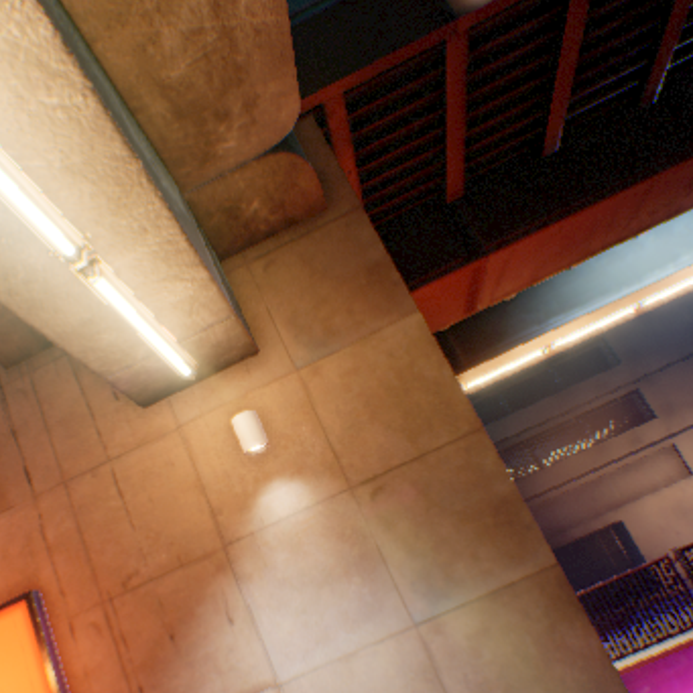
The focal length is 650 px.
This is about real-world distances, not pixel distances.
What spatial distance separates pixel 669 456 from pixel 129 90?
31384 mm

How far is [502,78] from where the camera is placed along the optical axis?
10.6 m

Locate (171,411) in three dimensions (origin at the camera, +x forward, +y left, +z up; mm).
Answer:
(7332, 2040, -780)

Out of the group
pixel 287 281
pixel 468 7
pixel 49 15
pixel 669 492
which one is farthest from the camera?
pixel 669 492

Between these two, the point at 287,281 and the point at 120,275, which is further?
the point at 287,281

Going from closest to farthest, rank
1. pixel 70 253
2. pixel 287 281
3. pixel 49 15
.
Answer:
1. pixel 49 15
2. pixel 70 253
3. pixel 287 281

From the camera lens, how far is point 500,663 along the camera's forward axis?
5.96 meters

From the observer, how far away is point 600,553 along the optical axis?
31.2 metres

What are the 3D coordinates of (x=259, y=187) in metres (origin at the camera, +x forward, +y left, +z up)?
(7.51, 1.01, 1.69)

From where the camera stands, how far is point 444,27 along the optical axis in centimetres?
901

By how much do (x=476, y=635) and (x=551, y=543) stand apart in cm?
2573

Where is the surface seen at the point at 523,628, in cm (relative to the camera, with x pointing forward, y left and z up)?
(607, -168, -273)

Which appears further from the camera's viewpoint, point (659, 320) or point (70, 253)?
point (659, 320)

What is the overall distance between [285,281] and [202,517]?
291 cm

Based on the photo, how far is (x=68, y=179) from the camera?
425cm

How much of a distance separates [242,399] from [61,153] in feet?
12.2

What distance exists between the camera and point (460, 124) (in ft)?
34.8

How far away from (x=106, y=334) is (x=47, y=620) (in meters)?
3.34

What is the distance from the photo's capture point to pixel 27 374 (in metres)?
7.73

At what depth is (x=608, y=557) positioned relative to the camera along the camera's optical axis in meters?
31.0

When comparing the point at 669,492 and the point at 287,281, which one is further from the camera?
the point at 669,492

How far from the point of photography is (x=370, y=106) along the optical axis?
986cm

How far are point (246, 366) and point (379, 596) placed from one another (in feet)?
9.65
